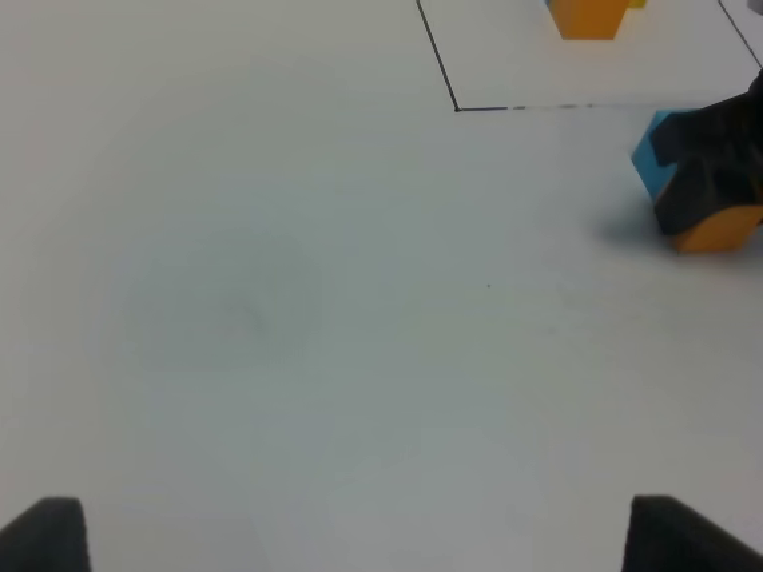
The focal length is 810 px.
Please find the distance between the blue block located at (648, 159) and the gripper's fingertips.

I estimate 43.7 cm.

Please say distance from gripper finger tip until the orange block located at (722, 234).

Estimated at 41.2 cm.

